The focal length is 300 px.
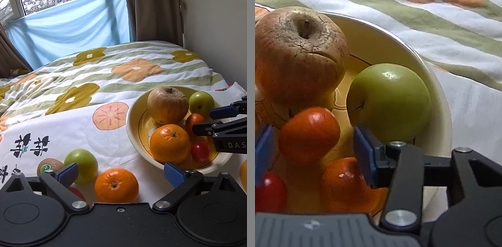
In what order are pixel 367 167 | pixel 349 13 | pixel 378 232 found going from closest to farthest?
pixel 378 232 < pixel 367 167 < pixel 349 13

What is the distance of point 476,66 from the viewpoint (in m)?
0.53

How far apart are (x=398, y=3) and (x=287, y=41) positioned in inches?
19.75

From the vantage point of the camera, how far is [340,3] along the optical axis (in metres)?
0.58

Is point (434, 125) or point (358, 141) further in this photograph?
point (434, 125)

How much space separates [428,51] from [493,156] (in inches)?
13.90

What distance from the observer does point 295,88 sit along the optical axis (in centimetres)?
18.0

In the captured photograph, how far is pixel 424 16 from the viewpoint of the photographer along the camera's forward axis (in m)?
0.61

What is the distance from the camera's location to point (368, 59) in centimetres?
24.7

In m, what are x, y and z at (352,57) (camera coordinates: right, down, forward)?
(-0.021, -0.056, 0.252)

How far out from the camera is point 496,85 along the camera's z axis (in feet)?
1.67

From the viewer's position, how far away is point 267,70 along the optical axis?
17.4cm

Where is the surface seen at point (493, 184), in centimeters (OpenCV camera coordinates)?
(3.6, 2.0, 8.8)

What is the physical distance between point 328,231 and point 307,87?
135mm

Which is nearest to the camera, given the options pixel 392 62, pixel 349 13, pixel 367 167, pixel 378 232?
pixel 378 232

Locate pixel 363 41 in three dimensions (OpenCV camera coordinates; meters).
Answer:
(-0.012, -0.068, 0.244)

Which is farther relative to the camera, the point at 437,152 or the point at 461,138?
the point at 461,138

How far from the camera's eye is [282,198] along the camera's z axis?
6.36 inches

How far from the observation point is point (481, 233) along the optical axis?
60mm

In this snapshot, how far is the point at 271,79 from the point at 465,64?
427 millimetres

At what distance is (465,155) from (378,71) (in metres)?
0.11

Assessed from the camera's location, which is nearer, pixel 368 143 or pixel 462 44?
pixel 368 143

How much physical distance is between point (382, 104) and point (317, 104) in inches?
1.94
